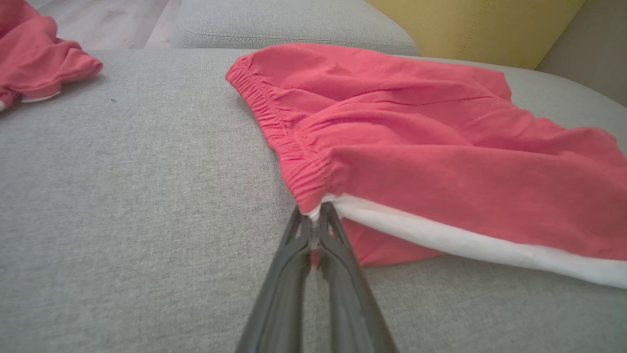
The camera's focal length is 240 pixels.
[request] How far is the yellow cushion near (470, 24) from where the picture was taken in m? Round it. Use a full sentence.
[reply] The scene depth at the yellow cushion near (470, 24) is 0.50 metres.
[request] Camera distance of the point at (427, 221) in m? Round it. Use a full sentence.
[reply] In this image, the depth of the point at (427, 221) is roughly 0.12 metres.
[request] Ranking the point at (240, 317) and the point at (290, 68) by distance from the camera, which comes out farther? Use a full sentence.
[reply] Checking the point at (240, 317) against the point at (290, 68), the farther from the camera turns out to be the point at (290, 68).
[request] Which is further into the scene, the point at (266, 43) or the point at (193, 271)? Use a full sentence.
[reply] Of the two, the point at (266, 43) and the point at (193, 271), the farther is the point at (266, 43).
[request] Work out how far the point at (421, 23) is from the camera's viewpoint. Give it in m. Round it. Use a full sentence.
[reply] The point at (421, 23) appears at a camera distance of 0.60 metres.
